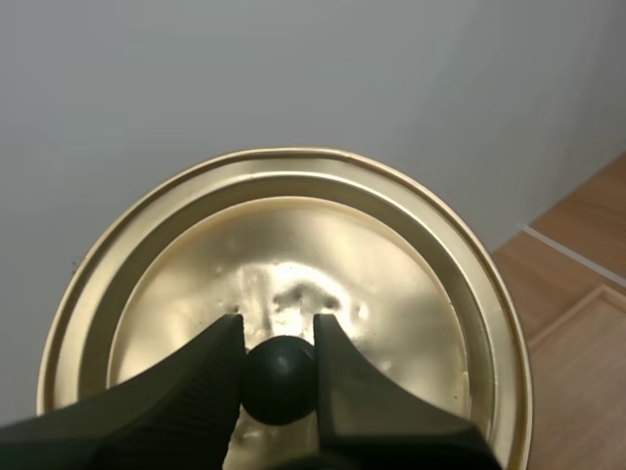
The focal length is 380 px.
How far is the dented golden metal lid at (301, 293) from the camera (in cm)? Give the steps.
Physical size ≈ 15.8 cm
Endpoints: (79, 268), (517, 319)
Apparent size = √((517 - 79)² + (319 - 268)²) = 441 px
Depth = focal length · physical size / apparent size = 380 · 15.8 / 441 = 13.6 cm
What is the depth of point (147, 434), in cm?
6.0
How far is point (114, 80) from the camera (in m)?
0.250
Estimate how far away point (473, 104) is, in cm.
43.4
